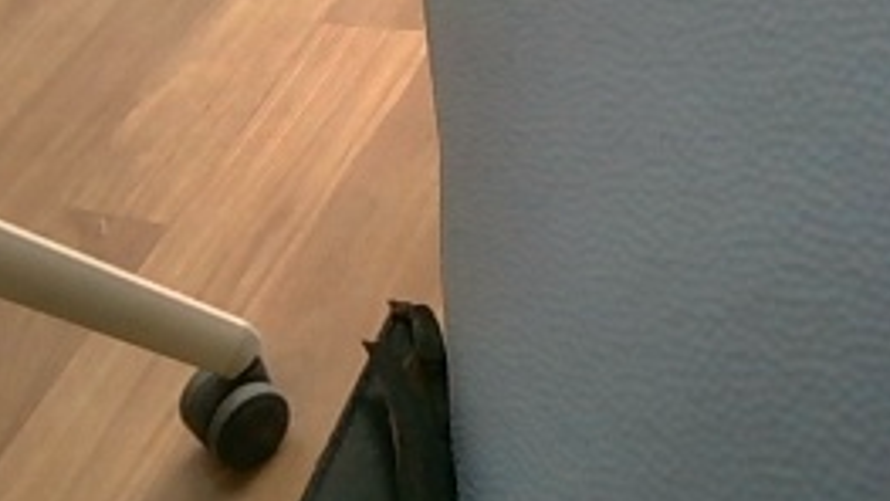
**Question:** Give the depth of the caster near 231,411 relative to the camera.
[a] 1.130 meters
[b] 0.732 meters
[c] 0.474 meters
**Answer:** b

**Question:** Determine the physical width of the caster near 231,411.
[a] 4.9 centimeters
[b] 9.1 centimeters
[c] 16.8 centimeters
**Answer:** a

